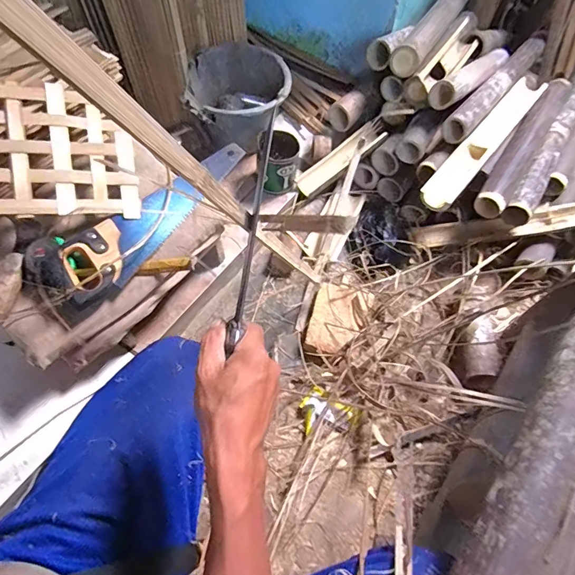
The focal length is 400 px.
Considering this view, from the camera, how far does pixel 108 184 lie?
0.70 meters

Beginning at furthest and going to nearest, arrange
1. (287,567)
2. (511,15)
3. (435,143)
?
(511,15) > (435,143) > (287,567)

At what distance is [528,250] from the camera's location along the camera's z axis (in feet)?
2.97

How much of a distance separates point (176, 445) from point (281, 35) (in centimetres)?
112.2

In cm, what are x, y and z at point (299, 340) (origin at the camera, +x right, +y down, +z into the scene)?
(2.5, 11.2, 84.5)

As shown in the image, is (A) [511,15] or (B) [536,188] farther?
(A) [511,15]

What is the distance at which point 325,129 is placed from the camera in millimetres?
1088

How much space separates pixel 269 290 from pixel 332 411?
0.30m

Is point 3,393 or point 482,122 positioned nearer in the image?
point 3,393

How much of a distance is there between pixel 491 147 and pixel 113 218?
79.8 centimetres

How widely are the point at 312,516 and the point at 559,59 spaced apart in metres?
1.41

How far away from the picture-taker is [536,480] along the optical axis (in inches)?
16.89

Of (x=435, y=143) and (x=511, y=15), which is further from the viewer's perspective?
(x=511, y=15)

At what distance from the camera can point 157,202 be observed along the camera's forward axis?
726 millimetres

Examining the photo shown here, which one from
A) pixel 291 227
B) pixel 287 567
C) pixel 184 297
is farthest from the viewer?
pixel 184 297

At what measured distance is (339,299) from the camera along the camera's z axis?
0.86m

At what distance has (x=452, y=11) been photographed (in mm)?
1004

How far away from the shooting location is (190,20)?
936mm

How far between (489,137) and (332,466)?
2.546 ft

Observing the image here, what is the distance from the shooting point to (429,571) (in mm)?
458

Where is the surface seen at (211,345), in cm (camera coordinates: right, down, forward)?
(-7.0, 5.4, 37.1)

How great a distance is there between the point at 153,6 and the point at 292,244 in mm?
567

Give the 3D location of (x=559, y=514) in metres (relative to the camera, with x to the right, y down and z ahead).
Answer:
(0.283, 0.236, 0.417)
